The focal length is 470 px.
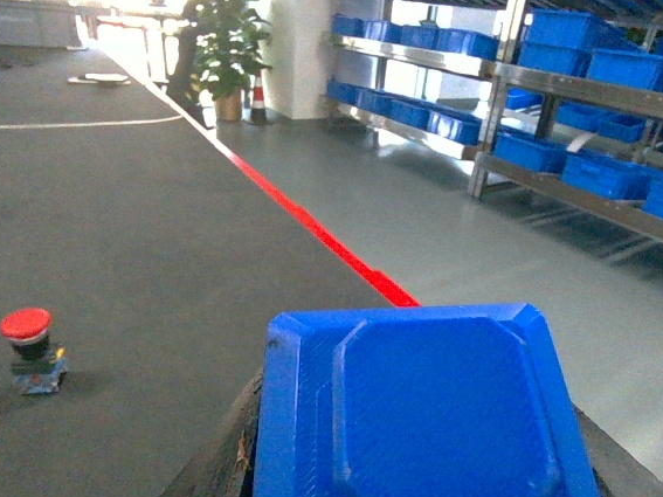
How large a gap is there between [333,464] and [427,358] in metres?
0.019

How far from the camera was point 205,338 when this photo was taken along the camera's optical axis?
54.9 centimetres

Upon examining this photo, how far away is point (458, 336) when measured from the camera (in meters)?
0.068

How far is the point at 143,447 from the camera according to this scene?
40.7cm

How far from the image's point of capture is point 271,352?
7.4 cm

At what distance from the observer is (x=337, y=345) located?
69 mm

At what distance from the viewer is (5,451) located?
1.297 ft

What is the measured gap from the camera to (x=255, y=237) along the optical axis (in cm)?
79.9

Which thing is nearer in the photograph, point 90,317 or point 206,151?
point 90,317

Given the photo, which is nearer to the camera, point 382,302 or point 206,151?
point 382,302

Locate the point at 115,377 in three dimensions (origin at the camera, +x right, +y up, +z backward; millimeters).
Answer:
(-216, -129, -478)

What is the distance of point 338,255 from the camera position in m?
0.761

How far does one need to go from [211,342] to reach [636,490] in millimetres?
520

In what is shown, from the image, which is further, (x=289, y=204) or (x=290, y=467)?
(x=289, y=204)

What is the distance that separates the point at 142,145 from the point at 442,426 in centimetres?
126.0

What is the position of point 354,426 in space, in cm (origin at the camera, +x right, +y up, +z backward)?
(0.3, -2.4, -6.2)

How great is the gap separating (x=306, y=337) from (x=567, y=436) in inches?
1.55

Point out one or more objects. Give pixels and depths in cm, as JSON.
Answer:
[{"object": "red-capped push button", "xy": [28, 349], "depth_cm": 42.8}]
